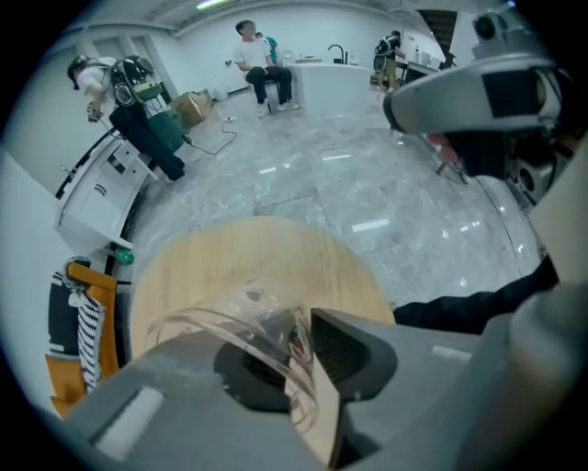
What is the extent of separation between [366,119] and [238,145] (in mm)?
1388

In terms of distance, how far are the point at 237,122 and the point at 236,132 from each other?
34.6 centimetres

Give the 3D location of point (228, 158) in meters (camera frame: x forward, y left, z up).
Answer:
(1.030, 0.587, 0.674)

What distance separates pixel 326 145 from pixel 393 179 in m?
0.567

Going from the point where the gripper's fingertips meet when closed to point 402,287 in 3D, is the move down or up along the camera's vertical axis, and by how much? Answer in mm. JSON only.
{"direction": "down", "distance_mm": 187}

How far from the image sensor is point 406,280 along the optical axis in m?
0.552

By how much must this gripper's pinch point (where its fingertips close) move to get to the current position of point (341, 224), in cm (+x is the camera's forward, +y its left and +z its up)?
(58.0, -22.1, 12.0)

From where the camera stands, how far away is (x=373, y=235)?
65.2cm

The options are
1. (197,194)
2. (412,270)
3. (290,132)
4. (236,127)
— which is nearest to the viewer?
(412,270)

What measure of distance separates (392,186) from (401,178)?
0.140m

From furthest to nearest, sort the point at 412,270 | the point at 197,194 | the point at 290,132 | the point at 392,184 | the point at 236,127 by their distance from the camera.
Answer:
1. the point at 236,127
2. the point at 290,132
3. the point at 197,194
4. the point at 392,184
5. the point at 412,270

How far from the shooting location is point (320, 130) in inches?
42.94

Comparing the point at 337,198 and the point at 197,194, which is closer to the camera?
the point at 337,198

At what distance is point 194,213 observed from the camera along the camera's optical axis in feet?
2.665

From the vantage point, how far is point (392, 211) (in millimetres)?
693

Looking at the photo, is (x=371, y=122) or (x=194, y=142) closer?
(x=371, y=122)

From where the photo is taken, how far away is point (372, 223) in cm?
67.8

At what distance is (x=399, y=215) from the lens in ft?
2.228

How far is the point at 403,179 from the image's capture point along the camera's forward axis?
2.550 ft

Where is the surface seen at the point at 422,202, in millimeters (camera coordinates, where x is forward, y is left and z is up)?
(697, -805, 219)

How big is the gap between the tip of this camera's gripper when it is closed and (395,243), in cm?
71.7

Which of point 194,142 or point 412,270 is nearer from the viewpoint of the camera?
point 412,270

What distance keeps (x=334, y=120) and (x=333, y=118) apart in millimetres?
56

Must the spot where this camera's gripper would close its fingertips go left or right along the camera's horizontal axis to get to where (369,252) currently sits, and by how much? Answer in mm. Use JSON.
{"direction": "right", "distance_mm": 345}

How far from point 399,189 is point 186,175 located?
5.736 ft

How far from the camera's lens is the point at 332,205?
0.737 meters

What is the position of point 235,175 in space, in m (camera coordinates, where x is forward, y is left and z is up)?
(0.916, 0.445, 0.451)
